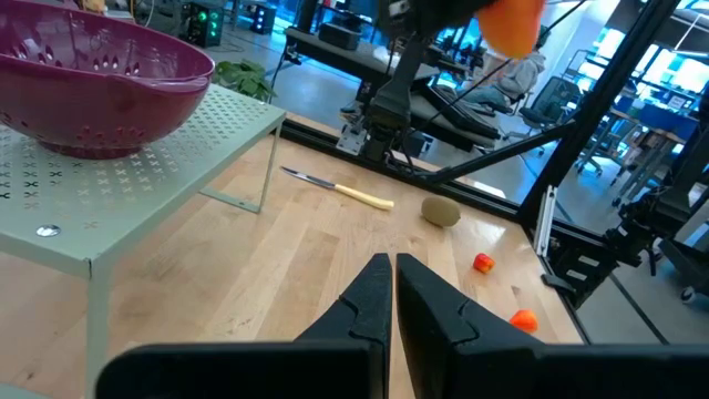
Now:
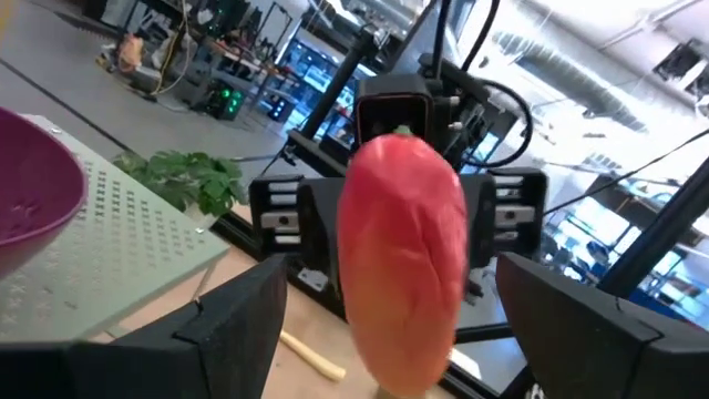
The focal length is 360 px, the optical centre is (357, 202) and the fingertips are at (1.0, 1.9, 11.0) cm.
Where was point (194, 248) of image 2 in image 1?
[263, 114]
